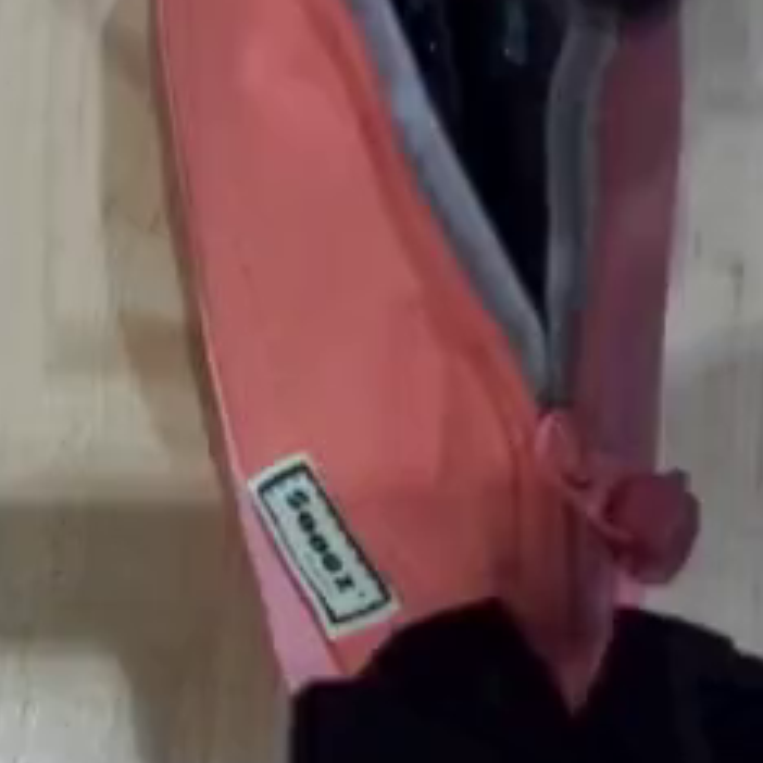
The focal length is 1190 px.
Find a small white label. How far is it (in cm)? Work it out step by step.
Position in the image: (334, 575)
Endpoints: (277, 468), (366, 627)
Span in pixels = √((366 − 277)² + (627 − 468)²) = 182 px
Physical span ≈ 3.2 cm
Depth = focal length × physical span ÷ span in pixels = 1190 × 3.2 ÷ 182 = 20.9 cm
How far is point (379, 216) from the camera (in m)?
0.195
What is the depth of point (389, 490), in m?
0.198
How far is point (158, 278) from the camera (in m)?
0.278
